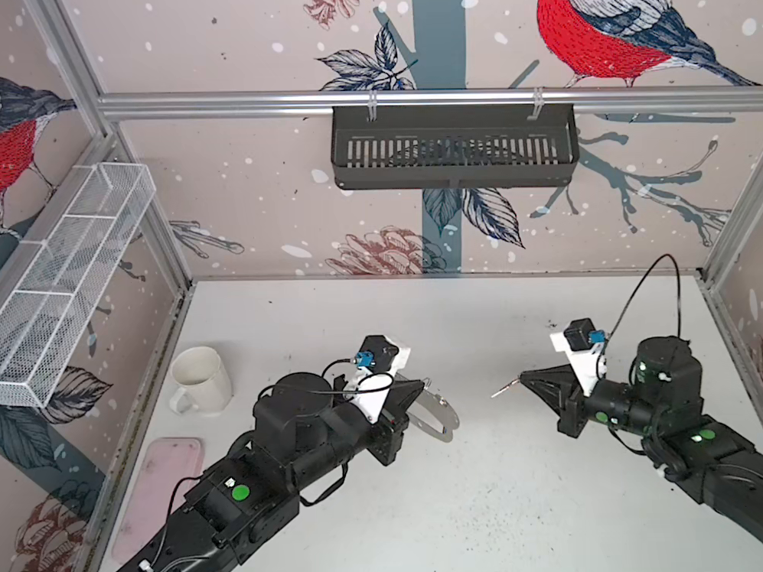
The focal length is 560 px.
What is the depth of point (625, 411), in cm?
68.4
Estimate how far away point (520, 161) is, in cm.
108.6
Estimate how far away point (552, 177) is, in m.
0.949
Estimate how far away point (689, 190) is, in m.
1.132
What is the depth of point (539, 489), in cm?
92.4
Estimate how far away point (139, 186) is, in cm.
91.1
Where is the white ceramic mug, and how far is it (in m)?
(202, 381), 0.940 m
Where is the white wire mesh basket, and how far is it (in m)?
(64, 271), 0.829 m
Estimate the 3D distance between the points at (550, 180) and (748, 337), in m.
0.575
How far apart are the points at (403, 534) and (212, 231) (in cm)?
76.2
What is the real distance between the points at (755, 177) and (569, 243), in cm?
37.2
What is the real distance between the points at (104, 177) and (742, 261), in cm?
126.2
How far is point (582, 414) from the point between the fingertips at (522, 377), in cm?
10.4
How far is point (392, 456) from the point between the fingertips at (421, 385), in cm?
10.6
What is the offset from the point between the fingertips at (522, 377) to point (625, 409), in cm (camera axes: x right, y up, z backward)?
10.6, -2.9, 10.5
